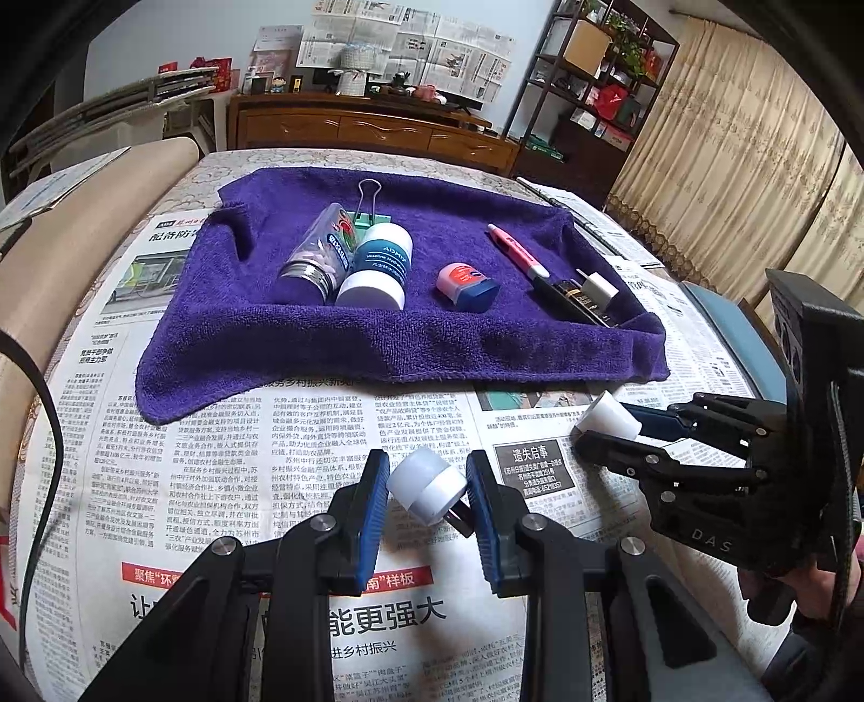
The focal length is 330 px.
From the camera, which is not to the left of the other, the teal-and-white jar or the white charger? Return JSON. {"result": "the white charger"}
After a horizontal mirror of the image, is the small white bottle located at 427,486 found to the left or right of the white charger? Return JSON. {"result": "right"}
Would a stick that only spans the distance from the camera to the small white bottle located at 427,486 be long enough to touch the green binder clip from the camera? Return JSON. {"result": "no"}
